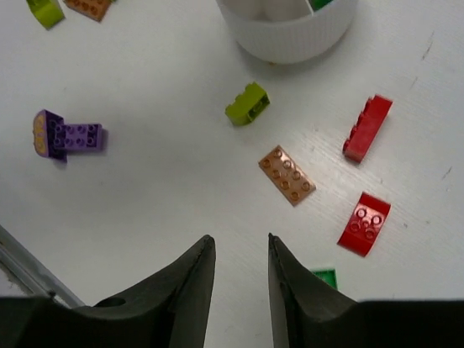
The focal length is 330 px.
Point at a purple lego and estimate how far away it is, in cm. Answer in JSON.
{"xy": [72, 138], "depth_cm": 41.2}
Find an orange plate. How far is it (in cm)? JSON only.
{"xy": [280, 167], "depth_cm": 36.7}
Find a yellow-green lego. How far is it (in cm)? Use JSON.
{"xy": [248, 105], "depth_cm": 35.7}
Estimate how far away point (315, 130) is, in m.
0.371
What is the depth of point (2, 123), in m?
0.460
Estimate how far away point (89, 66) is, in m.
0.439
